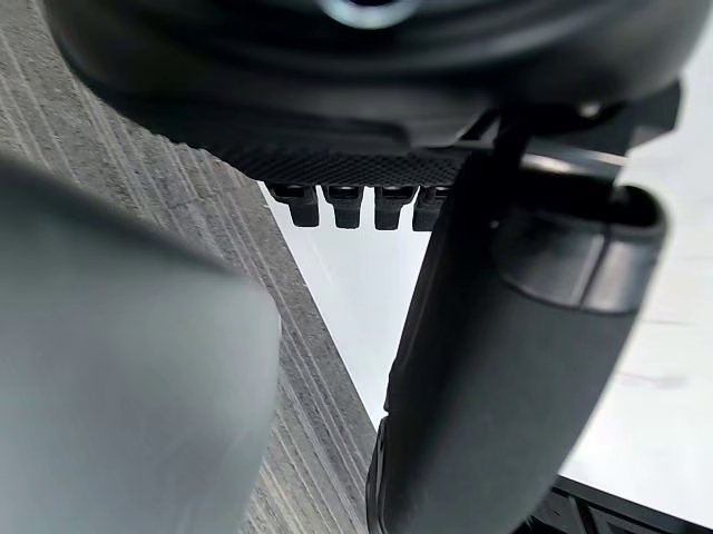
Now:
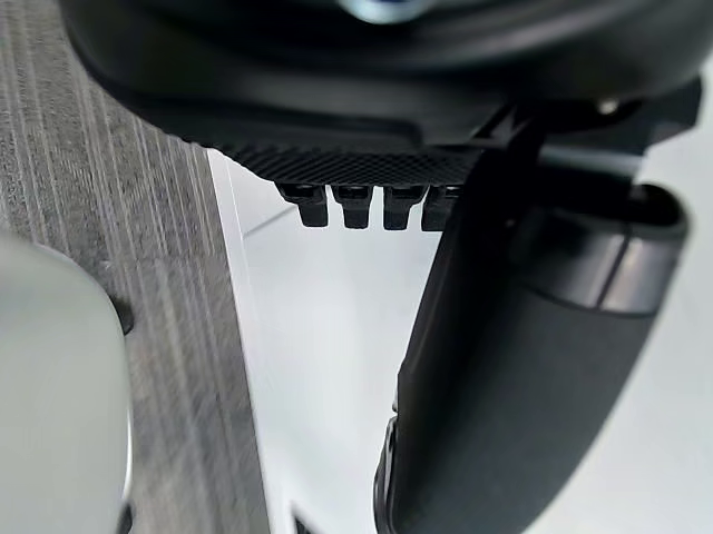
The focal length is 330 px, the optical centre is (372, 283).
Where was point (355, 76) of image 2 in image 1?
on the gripper
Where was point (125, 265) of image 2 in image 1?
[157, 214]
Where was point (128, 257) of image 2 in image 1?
[158, 206]
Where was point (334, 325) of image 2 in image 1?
hidden
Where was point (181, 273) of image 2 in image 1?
[218, 214]
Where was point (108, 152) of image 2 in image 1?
hidden
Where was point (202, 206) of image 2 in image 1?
hidden
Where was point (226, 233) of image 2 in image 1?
hidden
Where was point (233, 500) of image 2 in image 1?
[339, 435]
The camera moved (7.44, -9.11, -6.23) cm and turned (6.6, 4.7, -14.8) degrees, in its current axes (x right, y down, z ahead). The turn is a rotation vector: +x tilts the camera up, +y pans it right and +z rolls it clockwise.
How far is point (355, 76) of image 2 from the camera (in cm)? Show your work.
In image 1: it moves with the camera, so can't triangulate
Depth by eye ≈ 3.9 cm
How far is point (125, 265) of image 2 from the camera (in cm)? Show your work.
In image 1: (157, 214)
Lens distortion: small
Corrected for the turn = (157, 214) rotated by (-6.6, -4.7, 14.8) degrees = (144, 193)
Shift in y = 193 - 265 = -72 px
Pixels from centre = 193 - 283 = -90 px
Depth = (focal length · move down - pixels from centre · move ahead) / shift = (330 · (-9.11) - (-90) · (-6.23)) / (-72) = (-3006.3 - 560.7) / (-72) = -3567 / (-72) = 49.5 cm
